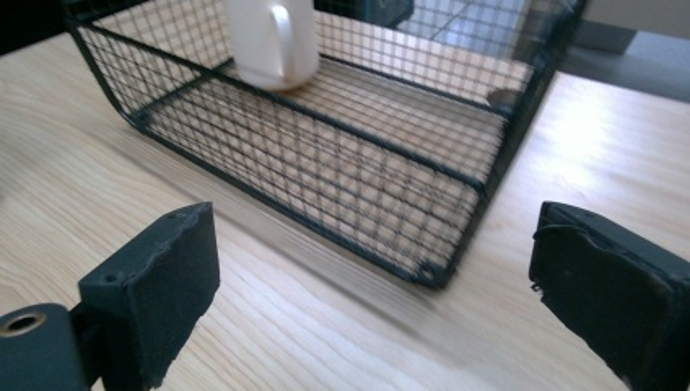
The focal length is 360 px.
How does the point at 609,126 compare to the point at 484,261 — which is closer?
the point at 484,261

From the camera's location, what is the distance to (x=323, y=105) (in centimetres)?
35.0

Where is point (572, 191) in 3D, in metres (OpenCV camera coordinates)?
(0.175, -0.003, 0.271)

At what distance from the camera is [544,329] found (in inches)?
7.93

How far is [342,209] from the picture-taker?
10.31 inches

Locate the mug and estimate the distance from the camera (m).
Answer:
(272,41), 0.305 m

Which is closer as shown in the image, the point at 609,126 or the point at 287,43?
the point at 287,43

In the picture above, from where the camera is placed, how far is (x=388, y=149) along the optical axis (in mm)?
159

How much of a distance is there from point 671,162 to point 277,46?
0.34 m

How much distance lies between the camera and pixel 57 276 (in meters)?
0.23

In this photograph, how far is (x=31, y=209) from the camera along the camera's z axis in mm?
270

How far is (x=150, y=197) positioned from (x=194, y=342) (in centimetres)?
12.8

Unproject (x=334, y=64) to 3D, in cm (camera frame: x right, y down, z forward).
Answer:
(-1.1, -14.9, 40.4)

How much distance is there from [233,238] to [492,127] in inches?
9.68

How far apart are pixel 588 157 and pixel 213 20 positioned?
49.0 cm

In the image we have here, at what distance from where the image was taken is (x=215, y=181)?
0.28 meters

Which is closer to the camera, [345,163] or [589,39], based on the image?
[345,163]

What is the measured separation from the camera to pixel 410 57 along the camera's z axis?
0.41m
